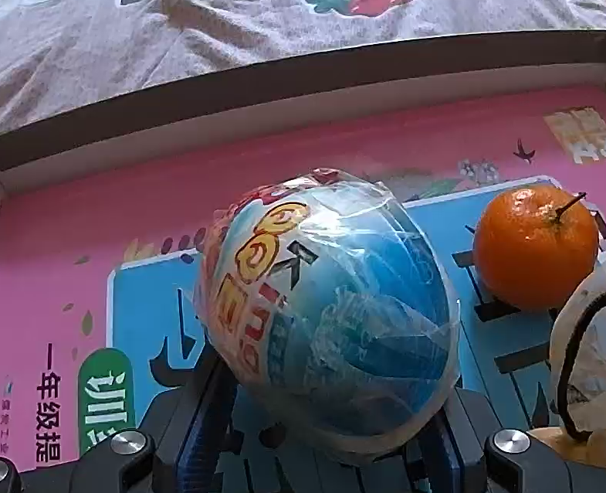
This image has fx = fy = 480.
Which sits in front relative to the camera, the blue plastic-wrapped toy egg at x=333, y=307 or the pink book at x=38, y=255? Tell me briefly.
Should be the blue plastic-wrapped toy egg.
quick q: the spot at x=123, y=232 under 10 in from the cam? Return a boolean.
true
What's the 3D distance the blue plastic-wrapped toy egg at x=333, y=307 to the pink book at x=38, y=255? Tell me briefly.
That's roughly 5.4 in.
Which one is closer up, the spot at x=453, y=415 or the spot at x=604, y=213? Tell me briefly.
That's the spot at x=453, y=415.
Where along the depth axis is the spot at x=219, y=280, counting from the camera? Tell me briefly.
Approximately 3.6 in.
